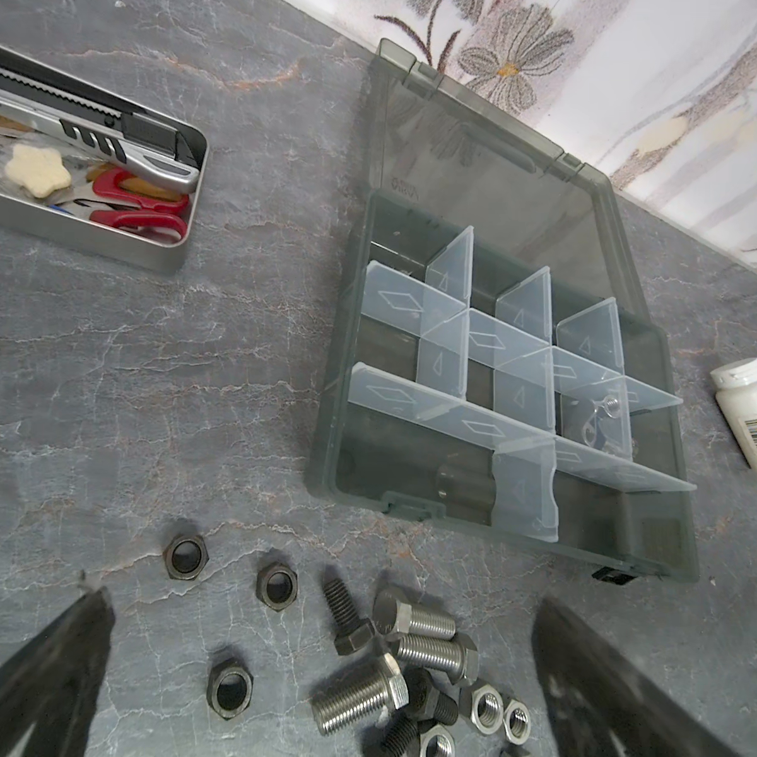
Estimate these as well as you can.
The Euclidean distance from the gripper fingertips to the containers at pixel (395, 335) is twenty-four centimetres.
